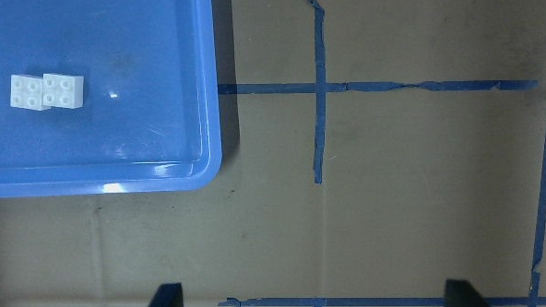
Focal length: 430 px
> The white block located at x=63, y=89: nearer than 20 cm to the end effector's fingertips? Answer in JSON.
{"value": false}
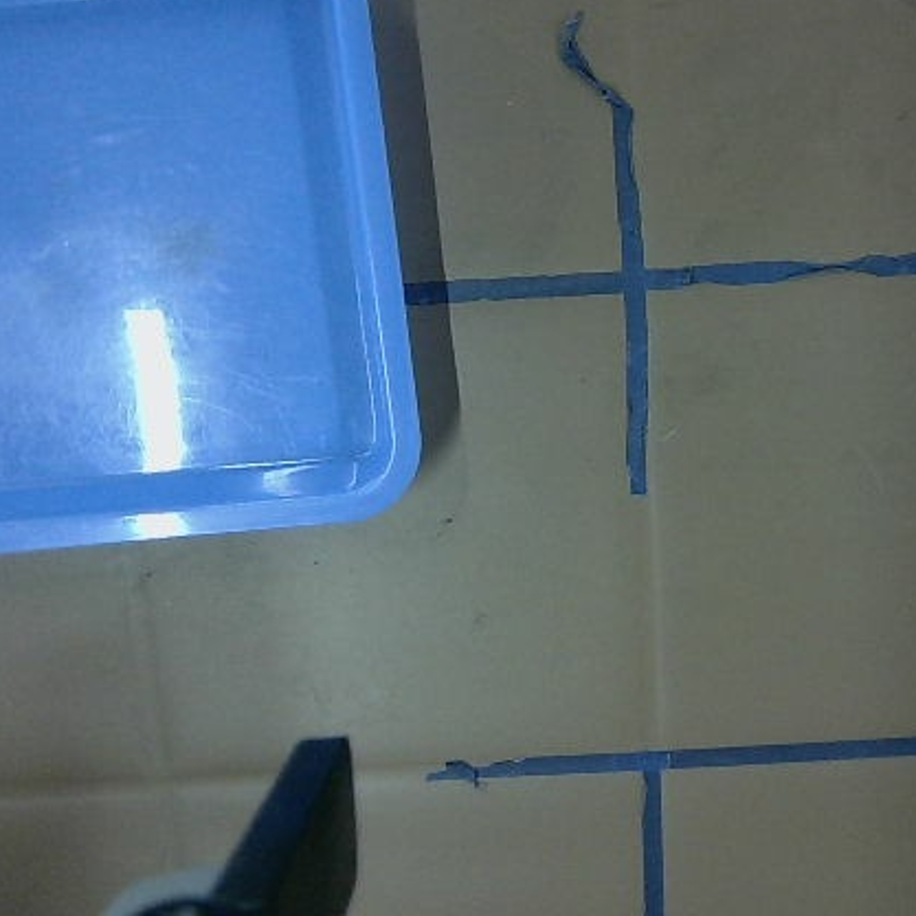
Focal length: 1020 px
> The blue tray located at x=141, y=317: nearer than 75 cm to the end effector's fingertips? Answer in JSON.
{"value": true}
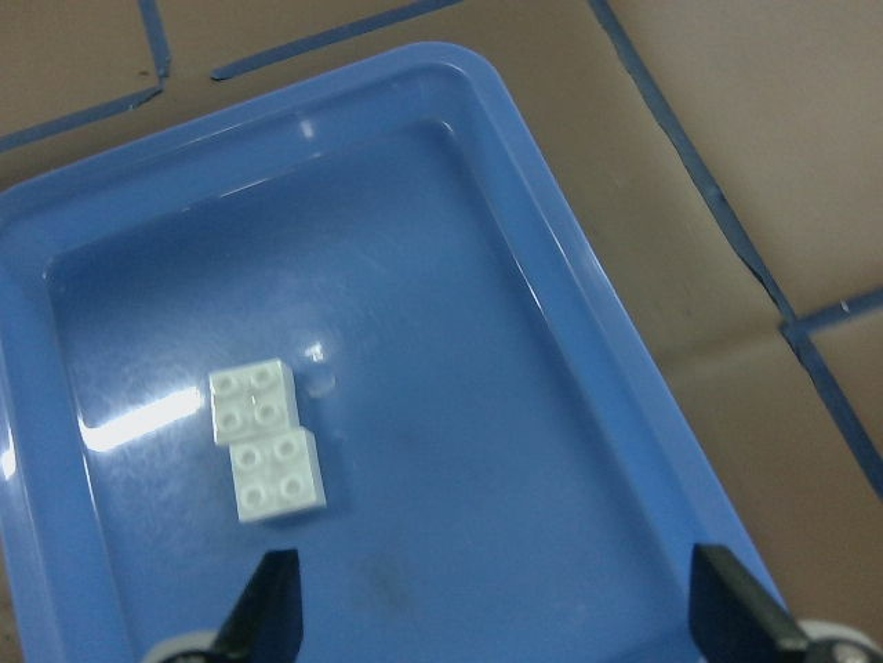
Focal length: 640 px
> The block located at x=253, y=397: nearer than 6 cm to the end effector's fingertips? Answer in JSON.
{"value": false}
